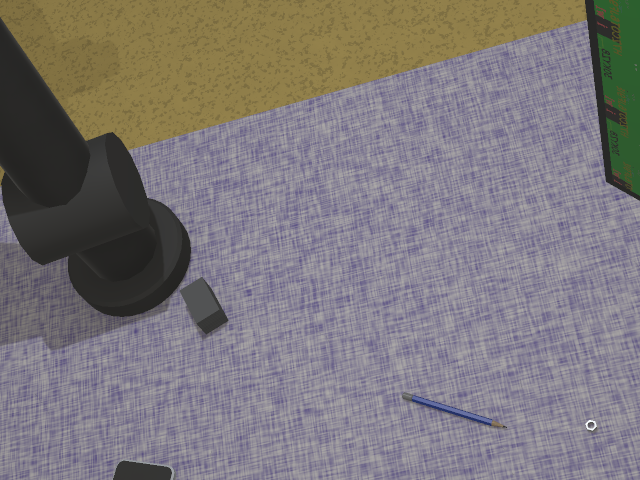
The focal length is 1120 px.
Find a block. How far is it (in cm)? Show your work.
Location: (203, 305)
Endpoints: (191, 283), (215, 327)
Apparent size = √((215 - 191)² + (327 - 283)²) = 50 px
Actual size ≈ 5.6 cm
Depth = focal length · actual size / apparent size = 1120 · 5.6 / 50 = 125.4 cm
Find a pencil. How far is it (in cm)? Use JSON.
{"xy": [451, 410], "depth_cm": 112.2}
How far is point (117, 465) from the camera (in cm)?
119.5
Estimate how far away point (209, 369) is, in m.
1.229
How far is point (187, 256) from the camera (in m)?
1.294
